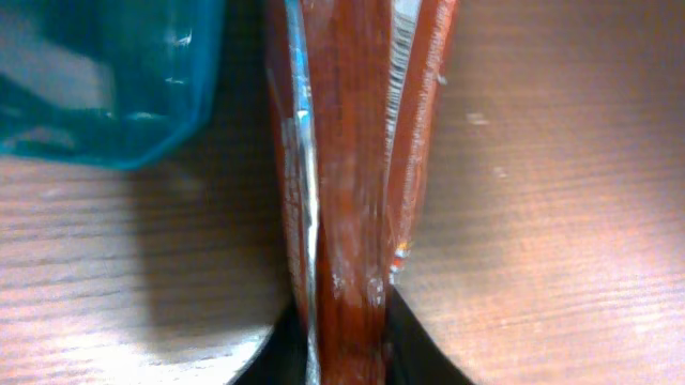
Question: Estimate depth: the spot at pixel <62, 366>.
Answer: About 8.8 centimetres

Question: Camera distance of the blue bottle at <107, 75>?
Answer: About 7.7 centimetres

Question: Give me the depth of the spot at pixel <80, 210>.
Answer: About 8.1 centimetres

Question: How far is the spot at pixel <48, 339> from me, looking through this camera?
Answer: About 8.5 centimetres

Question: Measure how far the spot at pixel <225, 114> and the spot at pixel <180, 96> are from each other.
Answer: About 1.1 centimetres

